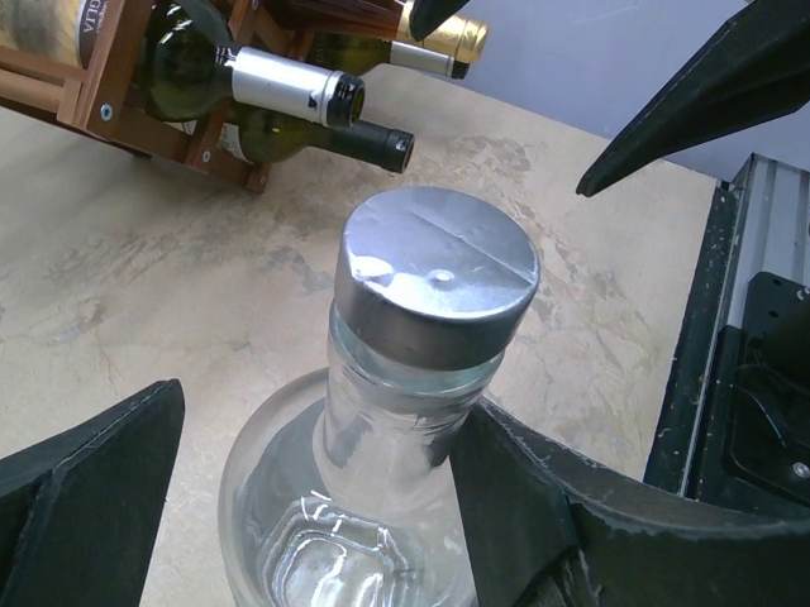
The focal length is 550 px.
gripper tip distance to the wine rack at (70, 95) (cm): 20
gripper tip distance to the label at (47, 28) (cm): 27
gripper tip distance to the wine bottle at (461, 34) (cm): 34
